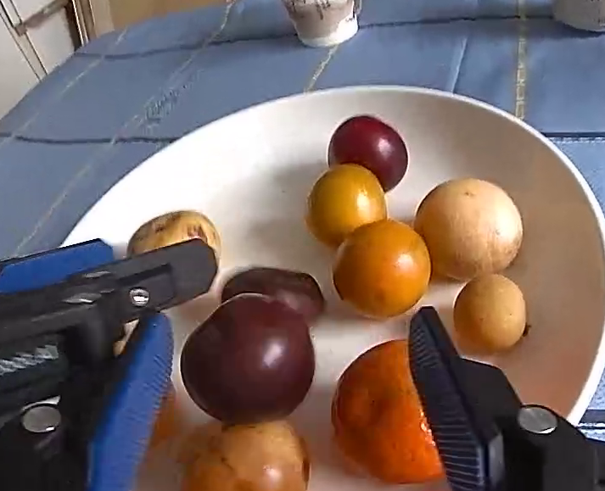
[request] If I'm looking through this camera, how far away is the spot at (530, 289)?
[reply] Approx. 19 cm.
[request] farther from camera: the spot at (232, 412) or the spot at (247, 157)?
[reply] The spot at (247, 157).
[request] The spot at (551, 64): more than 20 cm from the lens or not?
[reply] Yes.
